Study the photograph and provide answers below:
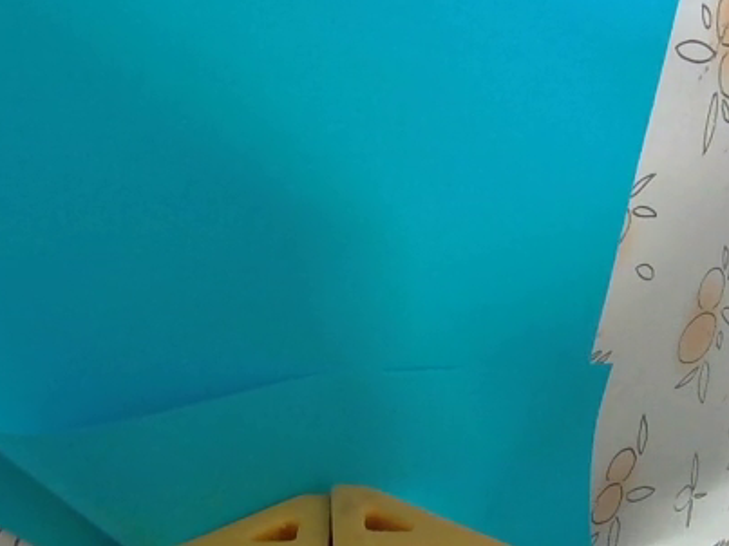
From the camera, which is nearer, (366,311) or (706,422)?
(366,311)

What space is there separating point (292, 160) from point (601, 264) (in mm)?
62

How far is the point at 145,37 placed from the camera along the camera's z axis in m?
0.060

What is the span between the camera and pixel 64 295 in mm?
63

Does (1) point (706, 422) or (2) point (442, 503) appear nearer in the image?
(2) point (442, 503)

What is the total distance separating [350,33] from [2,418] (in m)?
0.050

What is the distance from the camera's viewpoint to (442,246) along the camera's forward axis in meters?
0.089

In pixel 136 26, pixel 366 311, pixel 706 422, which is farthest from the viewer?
pixel 706 422

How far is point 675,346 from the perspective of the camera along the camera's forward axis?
0.140m

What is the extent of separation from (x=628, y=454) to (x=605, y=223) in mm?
55

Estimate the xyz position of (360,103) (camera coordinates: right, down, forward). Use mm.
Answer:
(0, -18, 75)

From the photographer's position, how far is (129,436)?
7.1 cm

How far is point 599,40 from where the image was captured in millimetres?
94

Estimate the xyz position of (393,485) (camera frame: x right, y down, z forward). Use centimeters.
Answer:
(0.4, 2.9, 9.7)

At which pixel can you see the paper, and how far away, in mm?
(290,154), 72 mm

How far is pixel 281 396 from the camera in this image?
3.20 inches

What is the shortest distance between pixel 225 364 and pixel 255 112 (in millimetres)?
27

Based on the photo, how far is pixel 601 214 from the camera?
108 millimetres
